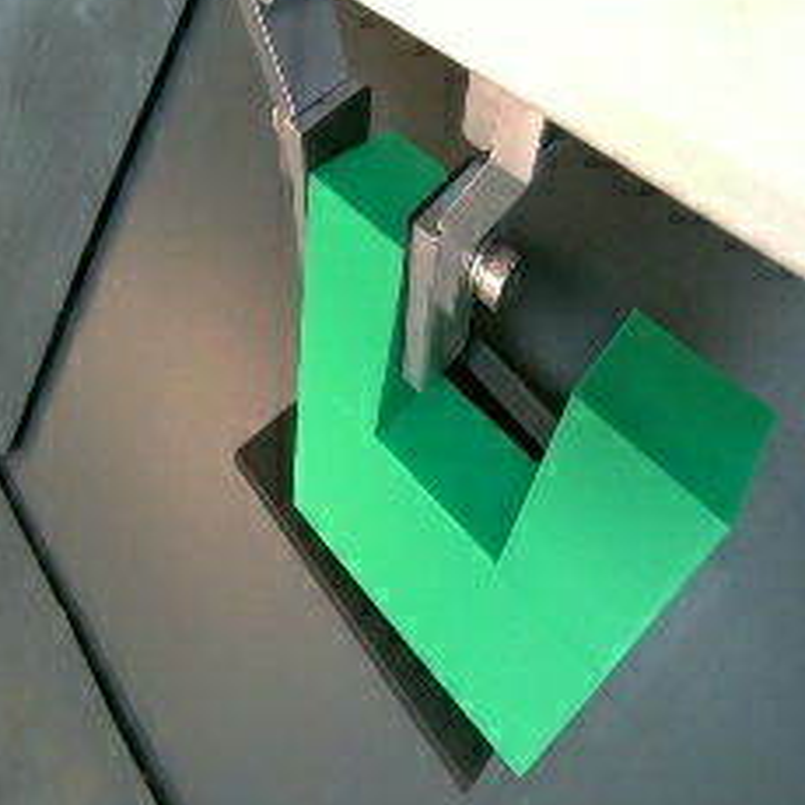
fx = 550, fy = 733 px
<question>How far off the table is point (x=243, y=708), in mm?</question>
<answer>approximately 0 millimetres</answer>
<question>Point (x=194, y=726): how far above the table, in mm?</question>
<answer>approximately 0 millimetres</answer>
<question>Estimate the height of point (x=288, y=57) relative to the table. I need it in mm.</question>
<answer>approximately 102 millimetres</answer>
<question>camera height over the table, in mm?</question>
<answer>approximately 205 millimetres</answer>
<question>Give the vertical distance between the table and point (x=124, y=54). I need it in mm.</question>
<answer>approximately 19 millimetres</answer>
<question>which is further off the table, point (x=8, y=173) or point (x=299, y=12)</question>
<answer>point (x=299, y=12)</answer>
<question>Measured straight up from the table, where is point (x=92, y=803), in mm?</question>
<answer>approximately 24 millimetres</answer>
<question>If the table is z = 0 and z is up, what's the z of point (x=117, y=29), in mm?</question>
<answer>approximately 23 millimetres</answer>
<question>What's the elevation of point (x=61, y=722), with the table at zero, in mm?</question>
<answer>approximately 22 millimetres</answer>
